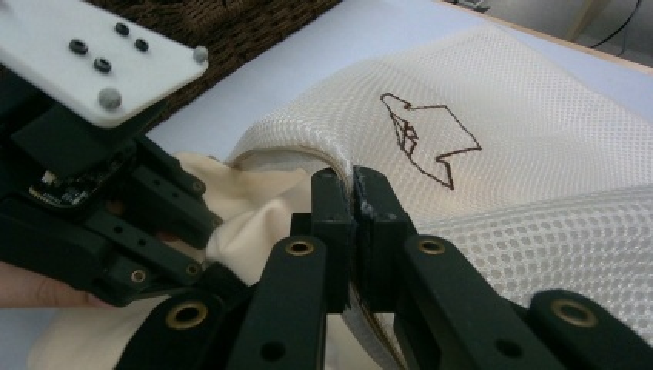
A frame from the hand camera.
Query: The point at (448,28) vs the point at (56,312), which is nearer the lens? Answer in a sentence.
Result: The point at (56,312) is nearer.
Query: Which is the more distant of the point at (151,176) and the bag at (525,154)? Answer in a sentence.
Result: The bag at (525,154) is deeper.
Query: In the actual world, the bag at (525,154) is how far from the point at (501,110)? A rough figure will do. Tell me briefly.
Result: Best guess: 2 inches.
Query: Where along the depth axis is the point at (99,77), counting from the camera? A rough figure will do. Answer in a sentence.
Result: It's about 4 inches away.
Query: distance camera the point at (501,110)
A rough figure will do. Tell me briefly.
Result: 11 inches.
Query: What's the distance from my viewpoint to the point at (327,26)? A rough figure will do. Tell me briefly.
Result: Maybe 15 inches.
